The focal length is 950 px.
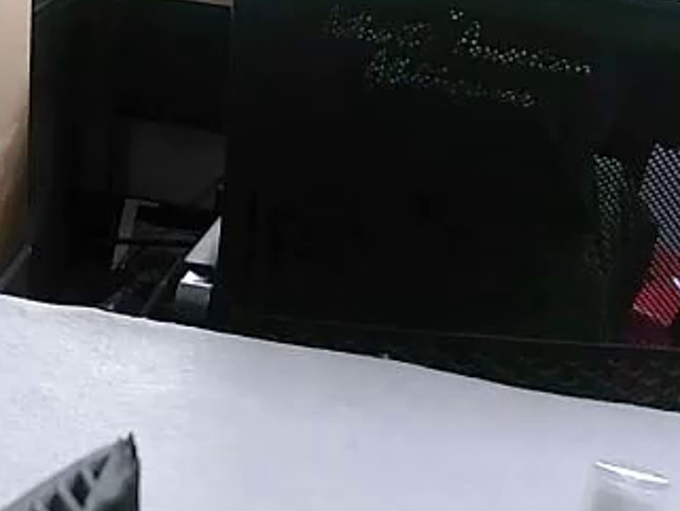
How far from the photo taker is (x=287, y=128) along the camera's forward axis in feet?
2.096

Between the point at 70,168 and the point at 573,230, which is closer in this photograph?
the point at 573,230

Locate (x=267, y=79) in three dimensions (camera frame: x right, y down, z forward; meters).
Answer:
(-0.046, -0.114, 0.615)

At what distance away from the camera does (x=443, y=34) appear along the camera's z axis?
1.913 feet

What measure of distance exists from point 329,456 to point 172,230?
159.7 cm

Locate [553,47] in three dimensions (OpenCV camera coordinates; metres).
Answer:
(0.124, -0.121, 0.582)

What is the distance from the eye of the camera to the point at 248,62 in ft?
1.997

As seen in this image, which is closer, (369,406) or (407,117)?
(369,406)

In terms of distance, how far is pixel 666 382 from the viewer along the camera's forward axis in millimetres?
708

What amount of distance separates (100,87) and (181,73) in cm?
16.3

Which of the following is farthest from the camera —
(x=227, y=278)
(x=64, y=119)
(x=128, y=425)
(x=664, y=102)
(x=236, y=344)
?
(x=64, y=119)

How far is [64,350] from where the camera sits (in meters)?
0.490

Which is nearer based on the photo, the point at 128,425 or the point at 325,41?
the point at 128,425

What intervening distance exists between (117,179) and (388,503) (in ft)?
5.386

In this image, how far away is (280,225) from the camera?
2.263 ft

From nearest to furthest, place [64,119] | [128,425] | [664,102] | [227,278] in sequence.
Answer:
[128,425] < [664,102] < [227,278] < [64,119]

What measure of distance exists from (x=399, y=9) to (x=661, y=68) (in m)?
0.156

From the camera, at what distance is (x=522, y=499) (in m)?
0.457

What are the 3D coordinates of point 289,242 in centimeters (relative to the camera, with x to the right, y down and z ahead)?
(-3.7, -0.9, 69.6)

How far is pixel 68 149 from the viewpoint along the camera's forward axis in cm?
172.6

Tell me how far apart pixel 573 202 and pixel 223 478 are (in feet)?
1.075

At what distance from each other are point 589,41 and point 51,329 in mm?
348

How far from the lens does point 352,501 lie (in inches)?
16.90
